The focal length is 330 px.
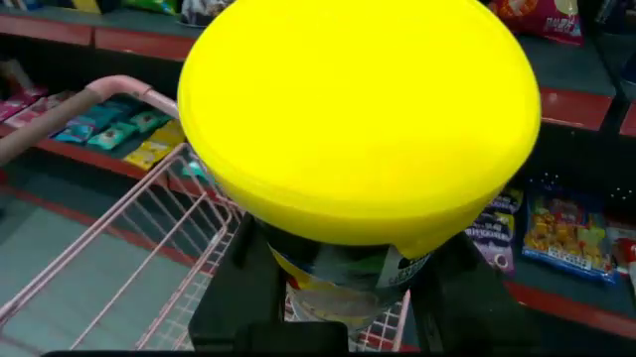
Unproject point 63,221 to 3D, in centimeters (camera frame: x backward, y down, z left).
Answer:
(-156.3, 19.4, 127.5)

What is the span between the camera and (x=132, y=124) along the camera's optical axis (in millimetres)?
1039

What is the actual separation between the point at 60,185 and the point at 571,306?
2.071 metres

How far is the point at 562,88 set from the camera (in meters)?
0.379

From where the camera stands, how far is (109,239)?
4.763 feet

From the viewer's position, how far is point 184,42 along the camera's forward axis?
0.565 meters

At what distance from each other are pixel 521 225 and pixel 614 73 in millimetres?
395

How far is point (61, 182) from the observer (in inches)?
63.60

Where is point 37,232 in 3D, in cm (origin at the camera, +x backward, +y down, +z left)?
(-151.8, 24.2, 136.5)

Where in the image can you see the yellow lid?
(359, 109)

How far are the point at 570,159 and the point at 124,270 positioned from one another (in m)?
1.576

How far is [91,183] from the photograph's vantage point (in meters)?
1.580

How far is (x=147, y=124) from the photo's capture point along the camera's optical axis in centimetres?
103.5

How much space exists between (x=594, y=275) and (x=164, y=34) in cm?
93.5

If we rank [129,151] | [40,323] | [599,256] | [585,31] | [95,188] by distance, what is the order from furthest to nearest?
[95,188] → [40,323] → [129,151] → [599,256] → [585,31]

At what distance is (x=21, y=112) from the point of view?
1115 millimetres

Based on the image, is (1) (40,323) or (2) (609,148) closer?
(2) (609,148)

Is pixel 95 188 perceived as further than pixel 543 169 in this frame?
Yes
